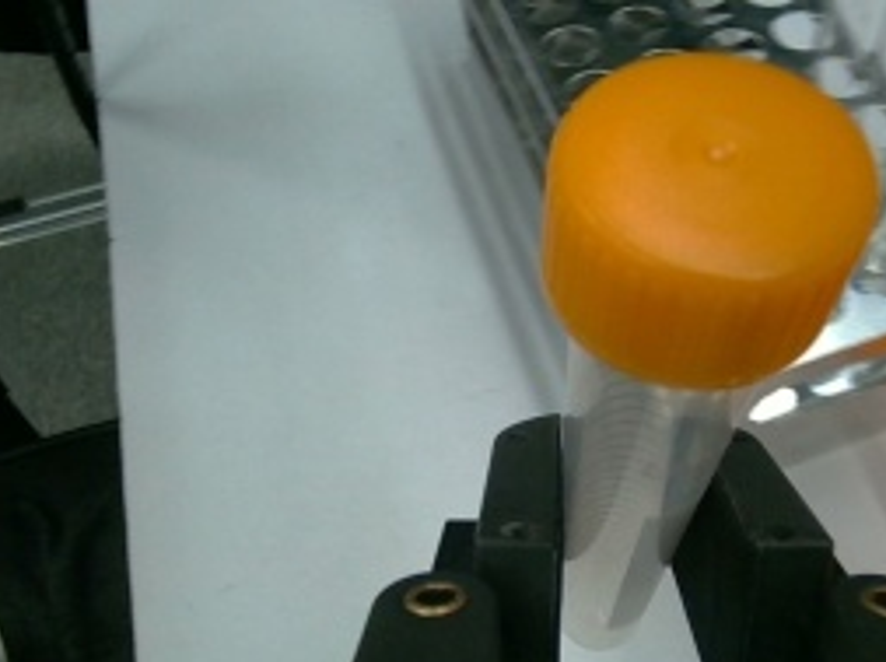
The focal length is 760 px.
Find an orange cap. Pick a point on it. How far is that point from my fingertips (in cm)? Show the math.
Where the fingertips would meet: at (602, 464), depth ≈ 11.2 cm
Orange cap: at (709, 215), depth ≈ 4.0 cm
Ahead = object depth - fingertip depth = 4.0 - 11.2 = -7.2 cm
Right of the fingertips ≈ 0.0 cm
Down from the fingertips ≈ -1.7 cm
Distance = √(ahead² + right² + down²) = √((-7.2)² + 0.0² + (-1.7)²) = 7.4 cm
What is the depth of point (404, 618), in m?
0.065
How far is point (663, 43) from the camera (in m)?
0.242
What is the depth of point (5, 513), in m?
0.393
